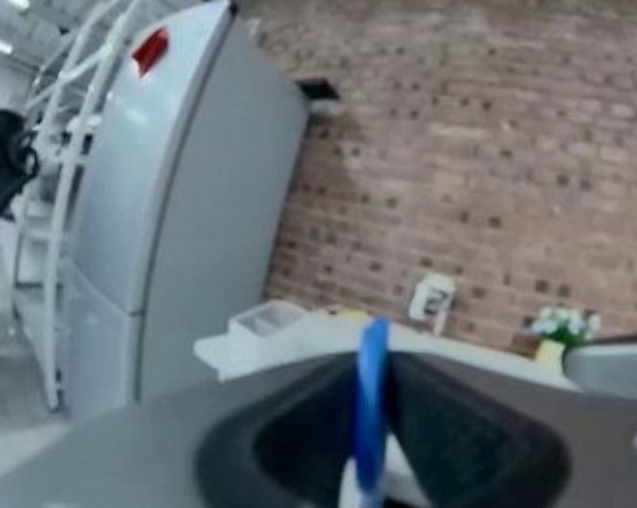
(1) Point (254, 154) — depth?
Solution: Approximately 0.897 m.
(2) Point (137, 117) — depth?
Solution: Approximately 0.706 m.
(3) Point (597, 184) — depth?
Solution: Approximately 0.629 m.
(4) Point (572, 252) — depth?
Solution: Approximately 0.677 m.
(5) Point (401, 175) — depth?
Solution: Approximately 0.947 m.
